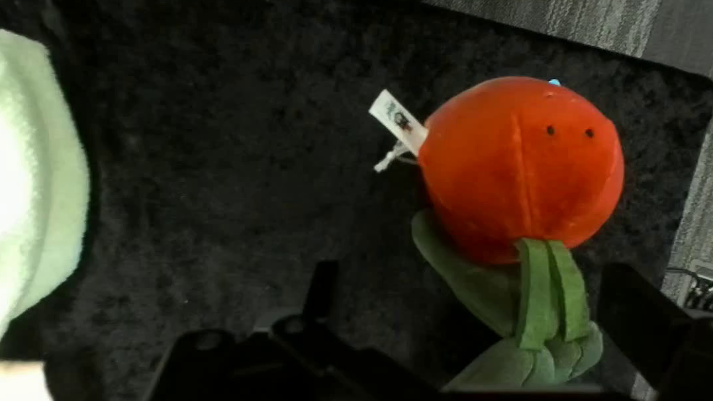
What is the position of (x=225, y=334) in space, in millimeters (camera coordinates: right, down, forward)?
(-30, 31, 112)

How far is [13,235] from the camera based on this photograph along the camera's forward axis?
19.9 cm

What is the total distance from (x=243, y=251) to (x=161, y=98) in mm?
83

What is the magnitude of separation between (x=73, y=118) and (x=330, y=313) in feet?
0.592

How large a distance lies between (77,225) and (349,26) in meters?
0.158

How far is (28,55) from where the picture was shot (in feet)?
0.675

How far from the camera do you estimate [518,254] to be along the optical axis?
0.589 ft

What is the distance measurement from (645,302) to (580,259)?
13.0cm

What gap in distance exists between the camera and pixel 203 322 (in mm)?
249

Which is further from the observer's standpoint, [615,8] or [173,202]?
[615,8]

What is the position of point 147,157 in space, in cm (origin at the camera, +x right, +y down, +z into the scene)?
(-10.0, -2.0, 24.0)

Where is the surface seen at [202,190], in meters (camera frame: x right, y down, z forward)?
(-0.075, -0.005, 0.242)

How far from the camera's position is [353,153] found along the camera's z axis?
24.2 cm

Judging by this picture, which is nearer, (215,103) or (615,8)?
(215,103)

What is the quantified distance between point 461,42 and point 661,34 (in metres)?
1.288

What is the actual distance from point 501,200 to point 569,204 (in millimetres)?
24

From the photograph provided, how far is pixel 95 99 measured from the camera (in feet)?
0.775

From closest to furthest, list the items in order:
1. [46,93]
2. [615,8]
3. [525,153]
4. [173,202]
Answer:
1. [525,153]
2. [46,93]
3. [173,202]
4. [615,8]

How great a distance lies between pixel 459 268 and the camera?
0.202 m

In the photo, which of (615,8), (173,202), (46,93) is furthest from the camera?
(615,8)

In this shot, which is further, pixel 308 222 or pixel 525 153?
pixel 308 222

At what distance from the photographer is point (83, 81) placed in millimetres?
235

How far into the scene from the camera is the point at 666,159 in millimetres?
249
